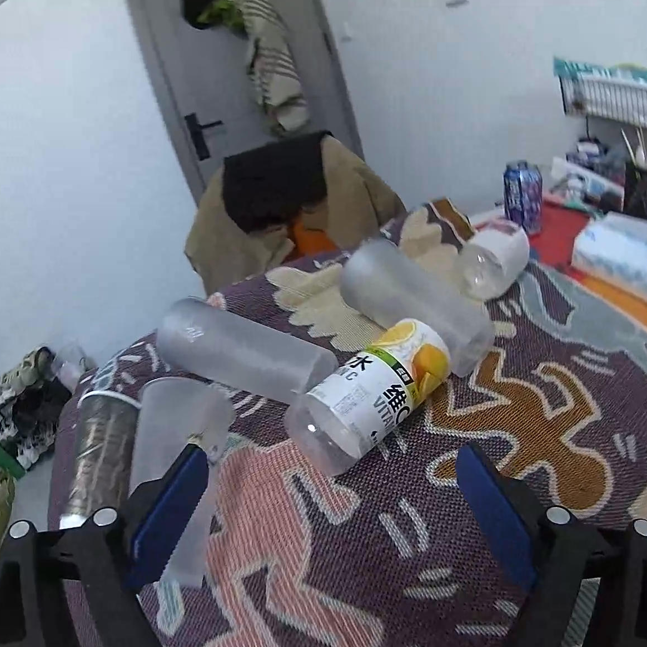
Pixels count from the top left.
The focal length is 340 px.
Query: If a laser pointer's dot moved from the cut lemon-label bottle at <374, 392> to the dark-sleeved cup at <100, 453> on a screen displaying this picture, would it travel left or right?
Result: left
Query: Does nudging the cut lemon-label bottle at <374, 392> on its left side, as the camera sees it, move it farther or closer, relative to the dark-sleeved cup at <100, 453>?
Result: farther
